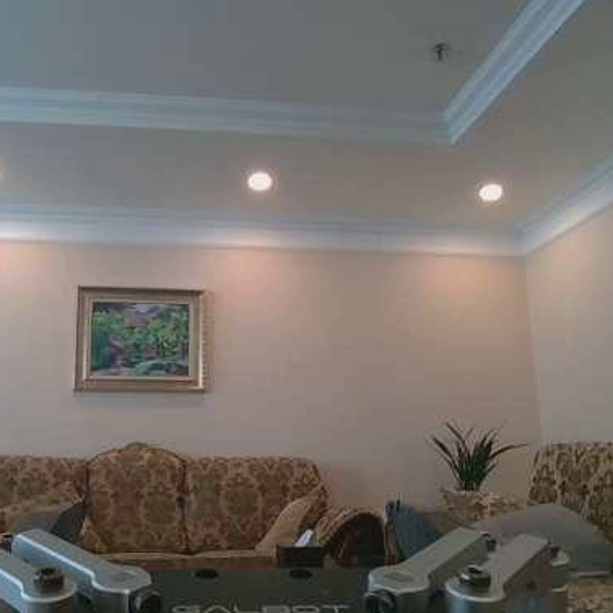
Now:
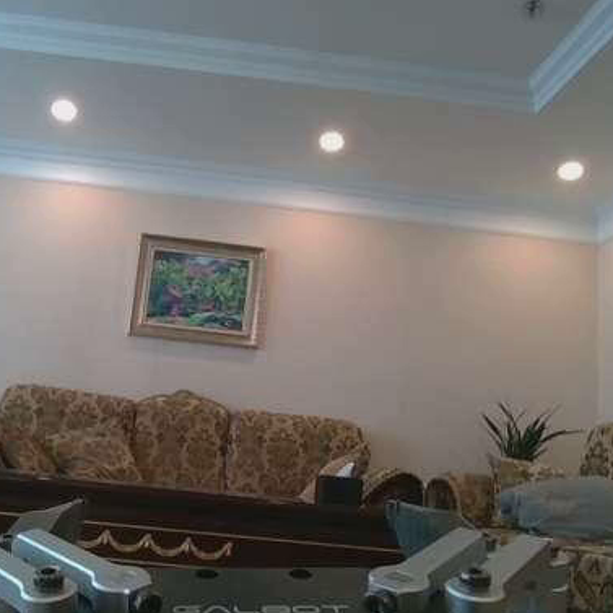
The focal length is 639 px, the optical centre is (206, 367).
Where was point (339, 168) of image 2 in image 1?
[269, 205]
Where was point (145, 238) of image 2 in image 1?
[81, 290]
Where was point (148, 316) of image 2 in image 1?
[93, 370]
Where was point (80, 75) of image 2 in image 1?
[0, 137]
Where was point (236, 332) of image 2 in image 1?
[183, 378]
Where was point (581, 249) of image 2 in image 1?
[508, 264]
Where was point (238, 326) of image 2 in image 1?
[184, 371]
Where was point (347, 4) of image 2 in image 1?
[261, 55]
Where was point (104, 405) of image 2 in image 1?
[55, 469]
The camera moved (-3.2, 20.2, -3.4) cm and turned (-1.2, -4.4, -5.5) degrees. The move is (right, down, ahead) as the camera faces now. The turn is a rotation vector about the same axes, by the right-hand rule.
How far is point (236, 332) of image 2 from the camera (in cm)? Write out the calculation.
Match in image 1: (183, 378)
Lens distortion: small
Corrected for the turn = (183, 378) rotated by (1.2, 4.4, 5.5) degrees = (232, 365)
Disparity in y = 365 - 332 = 33 px
Pixels from centre = 365 - 367 = -2 px
Depth = (focal length · move down - pixels from centre · move ahead) / disparity = (639 · 20.2 - (-2) · (-3.4)) / 33 = (12907.8 - 6.8) / 33 = 12901 / 33 = 390.9 cm
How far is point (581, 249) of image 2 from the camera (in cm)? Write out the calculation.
Match in image 1: (508, 264)
Lens distortion: small
Corrected for the turn = (508, 264) rotated by (1.2, 4.4, 5.5) degrees = (581, 279)
Disparity in y = 279 - 249 = 30 px
Pixels from centre = 279 - 367 = -88 px
Depth = (focal length · move down - pixels from centre · move ahead) / disparity = (639 · 20.2 - (-88) · (-3.4)) / 30 = (12907.8 - 299.2) / 30 = 12608.6 / 30 = 420.3 cm
